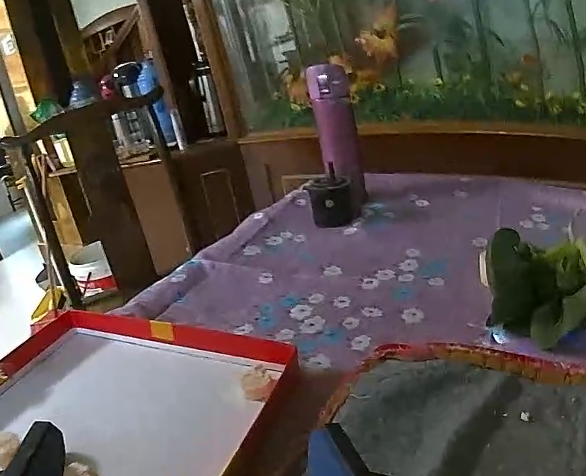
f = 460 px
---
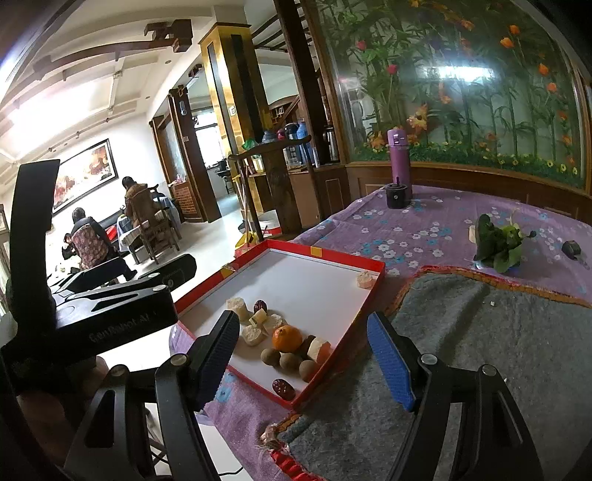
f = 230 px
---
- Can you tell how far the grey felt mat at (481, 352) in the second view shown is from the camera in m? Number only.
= 0.19
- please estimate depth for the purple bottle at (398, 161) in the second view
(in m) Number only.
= 0.61
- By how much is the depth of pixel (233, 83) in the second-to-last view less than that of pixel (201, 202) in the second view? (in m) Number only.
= 2.06
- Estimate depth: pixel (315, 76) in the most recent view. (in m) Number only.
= 1.43
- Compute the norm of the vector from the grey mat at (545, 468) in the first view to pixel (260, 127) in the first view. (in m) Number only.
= 1.57
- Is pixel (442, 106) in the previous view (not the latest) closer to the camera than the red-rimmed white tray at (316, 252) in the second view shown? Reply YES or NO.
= NO
